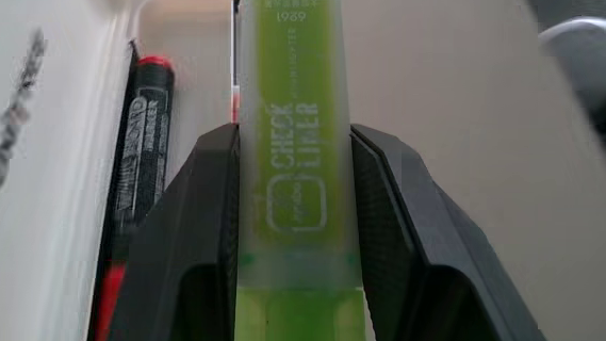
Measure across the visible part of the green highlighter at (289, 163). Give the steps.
True size ≈ 2.2 cm
Opposite edges: (241, 163), (351, 163)
Size in the image = 351 − 241 = 110 px
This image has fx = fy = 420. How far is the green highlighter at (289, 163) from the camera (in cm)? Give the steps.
Depth = focal length × true size ÷ size in the image = 420 × 2.2 ÷ 110 = 8.4 cm
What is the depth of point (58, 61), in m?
0.161
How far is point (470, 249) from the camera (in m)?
0.059
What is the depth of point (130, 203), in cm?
16.0
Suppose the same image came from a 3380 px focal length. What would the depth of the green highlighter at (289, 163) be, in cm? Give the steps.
Depth = focal length × true size ÷ size in the image = 3380 × 2.2 ÷ 110 = 67.6 cm
